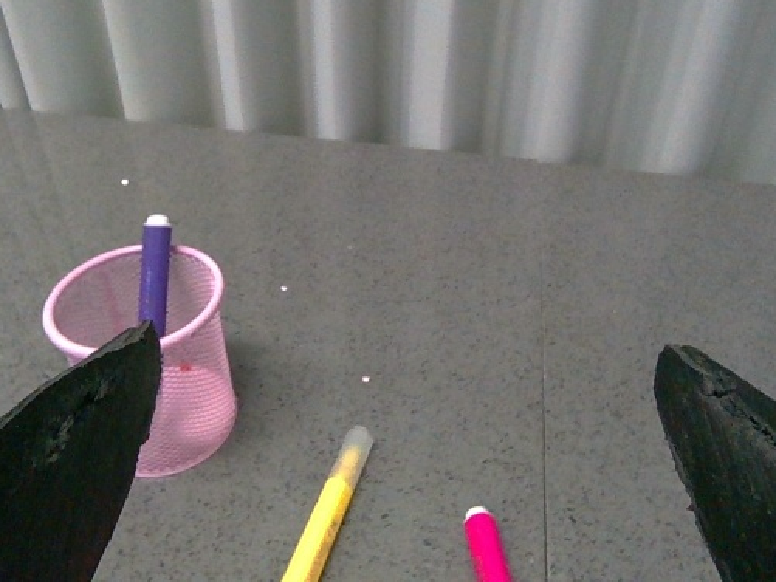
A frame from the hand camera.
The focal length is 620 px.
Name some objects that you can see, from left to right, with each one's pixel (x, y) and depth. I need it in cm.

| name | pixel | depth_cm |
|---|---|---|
| purple marker | [157, 234] | 33.3 |
| pink mesh cup | [195, 410] | 32.3 |
| yellow marker | [353, 469] | 32.7 |
| pink marker | [485, 547] | 28.6 |

